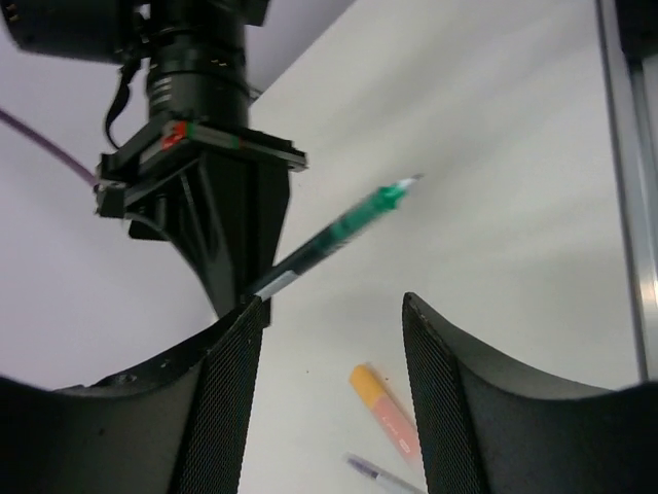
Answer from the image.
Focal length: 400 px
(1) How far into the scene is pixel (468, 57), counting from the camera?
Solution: 40.6 cm.
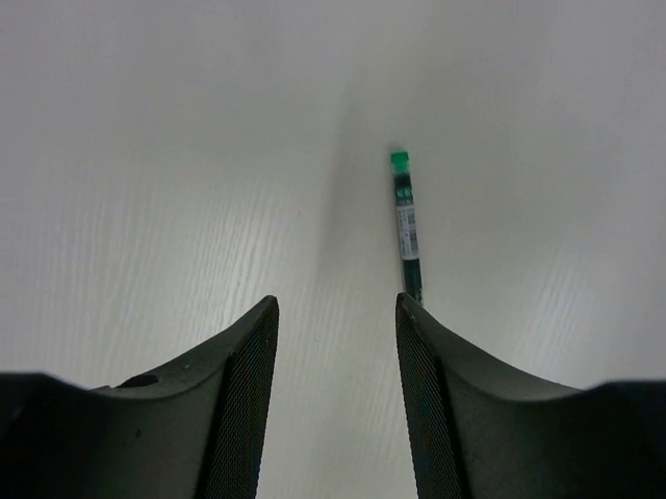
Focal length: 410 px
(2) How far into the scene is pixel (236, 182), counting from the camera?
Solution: 22.3 cm.
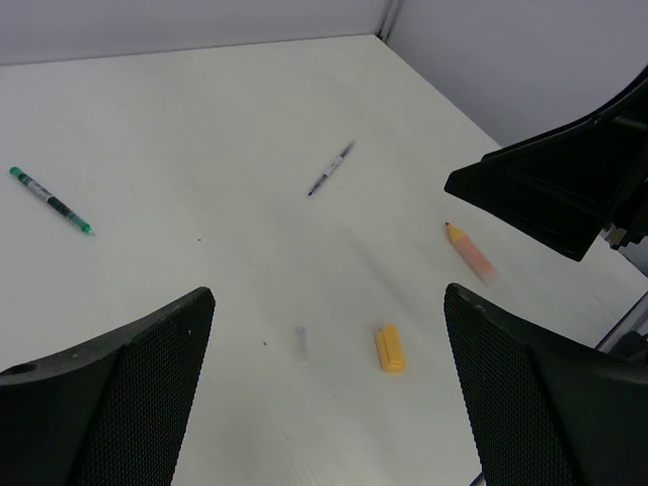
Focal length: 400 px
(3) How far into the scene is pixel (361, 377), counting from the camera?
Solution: 38.5 cm.
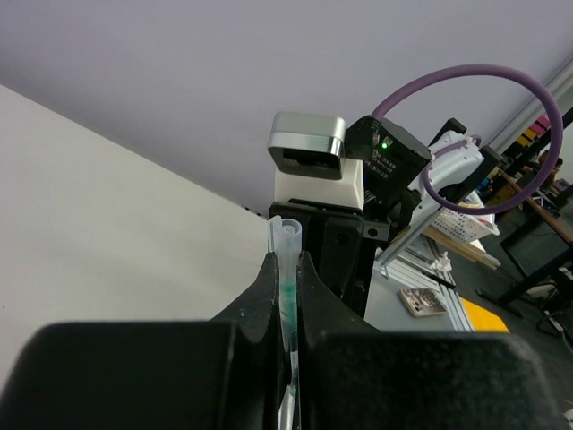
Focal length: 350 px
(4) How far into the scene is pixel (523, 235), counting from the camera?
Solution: 425.9 cm.
